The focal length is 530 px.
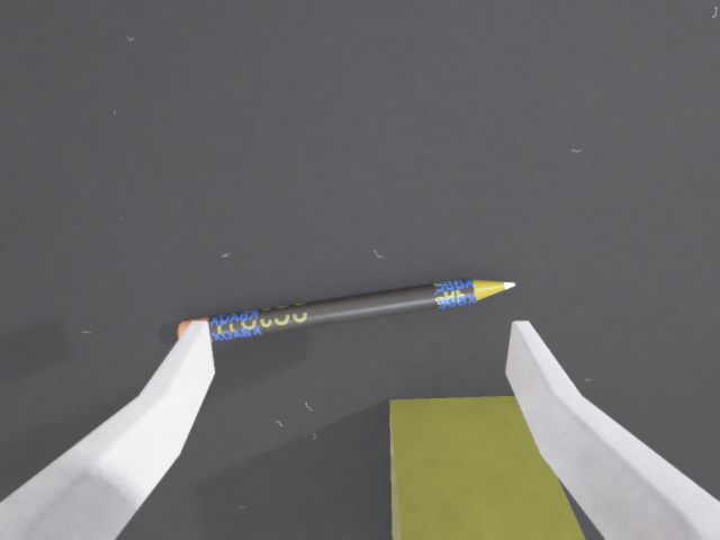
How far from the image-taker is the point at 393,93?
14.8 centimetres

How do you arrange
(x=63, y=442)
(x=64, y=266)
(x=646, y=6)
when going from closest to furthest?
(x=646, y=6)
(x=64, y=266)
(x=63, y=442)

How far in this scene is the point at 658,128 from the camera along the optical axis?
0.152 m

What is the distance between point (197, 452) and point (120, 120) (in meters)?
0.124

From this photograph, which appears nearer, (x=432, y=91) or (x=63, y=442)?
(x=432, y=91)

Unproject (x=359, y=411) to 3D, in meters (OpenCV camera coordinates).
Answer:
(0.000, 0.052, 0.194)

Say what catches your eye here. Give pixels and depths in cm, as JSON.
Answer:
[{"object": "pen", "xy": [348, 308], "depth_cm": 16.8}]

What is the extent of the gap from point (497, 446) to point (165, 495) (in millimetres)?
134

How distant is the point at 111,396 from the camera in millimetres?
191

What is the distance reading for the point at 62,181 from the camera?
15.9 cm

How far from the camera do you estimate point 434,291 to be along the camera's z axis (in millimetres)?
166

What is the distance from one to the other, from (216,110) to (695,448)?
211mm

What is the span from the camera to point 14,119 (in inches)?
5.95

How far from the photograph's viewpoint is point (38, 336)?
18.1cm

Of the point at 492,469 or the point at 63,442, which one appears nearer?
the point at 492,469

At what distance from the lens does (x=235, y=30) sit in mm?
142

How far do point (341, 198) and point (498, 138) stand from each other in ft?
0.163

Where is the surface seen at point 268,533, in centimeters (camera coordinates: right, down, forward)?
(-3.8, 11.0, 22.0)
